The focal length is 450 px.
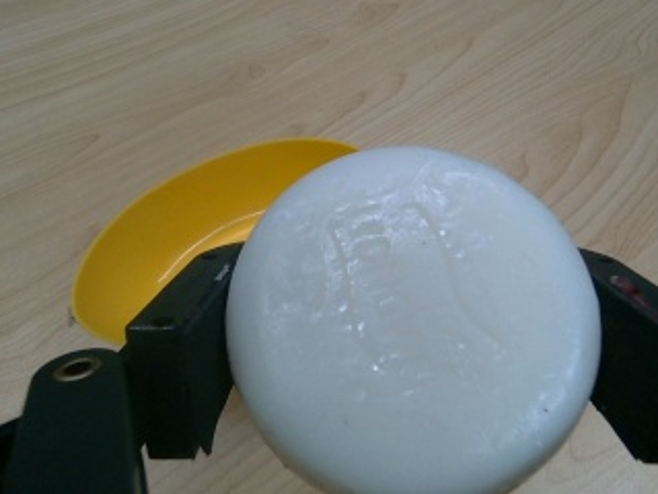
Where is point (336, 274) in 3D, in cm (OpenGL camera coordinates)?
(0.1, -0.4, -6.8)

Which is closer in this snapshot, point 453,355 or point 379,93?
point 453,355

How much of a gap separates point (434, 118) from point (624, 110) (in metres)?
0.13

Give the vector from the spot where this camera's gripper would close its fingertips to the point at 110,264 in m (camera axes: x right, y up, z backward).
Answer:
(-0.099, 0.001, -0.060)

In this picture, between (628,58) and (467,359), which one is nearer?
(467,359)

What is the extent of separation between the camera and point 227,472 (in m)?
0.18

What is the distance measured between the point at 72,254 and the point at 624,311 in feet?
0.79

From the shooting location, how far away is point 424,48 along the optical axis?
0.31 m

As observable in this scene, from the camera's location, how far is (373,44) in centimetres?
31.2

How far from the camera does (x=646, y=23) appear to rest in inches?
12.72

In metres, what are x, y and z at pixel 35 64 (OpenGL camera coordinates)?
(-0.191, 0.119, -0.301)

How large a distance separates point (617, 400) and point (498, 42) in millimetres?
305

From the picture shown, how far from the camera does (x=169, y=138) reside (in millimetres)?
270

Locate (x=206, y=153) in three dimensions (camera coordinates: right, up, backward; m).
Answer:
(-0.071, 0.054, -0.264)

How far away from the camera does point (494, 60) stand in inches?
11.92

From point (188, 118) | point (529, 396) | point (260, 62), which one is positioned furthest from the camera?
point (260, 62)

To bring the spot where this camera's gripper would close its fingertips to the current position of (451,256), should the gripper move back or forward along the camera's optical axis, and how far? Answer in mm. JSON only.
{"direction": "back", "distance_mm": 45}

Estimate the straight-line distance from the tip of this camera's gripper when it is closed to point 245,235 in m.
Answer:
0.11

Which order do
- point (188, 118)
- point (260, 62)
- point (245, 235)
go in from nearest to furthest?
point (245, 235) → point (188, 118) → point (260, 62)

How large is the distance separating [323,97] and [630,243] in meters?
0.20

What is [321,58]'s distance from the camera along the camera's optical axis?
30.4 cm

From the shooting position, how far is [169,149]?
26.6cm

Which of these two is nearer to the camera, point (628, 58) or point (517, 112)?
point (517, 112)

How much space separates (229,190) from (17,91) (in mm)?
192

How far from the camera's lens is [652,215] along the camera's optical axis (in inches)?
9.39

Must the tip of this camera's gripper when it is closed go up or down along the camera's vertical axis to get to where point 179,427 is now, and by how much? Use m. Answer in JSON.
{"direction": "down", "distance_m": 0.020}

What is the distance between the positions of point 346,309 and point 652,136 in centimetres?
29.5
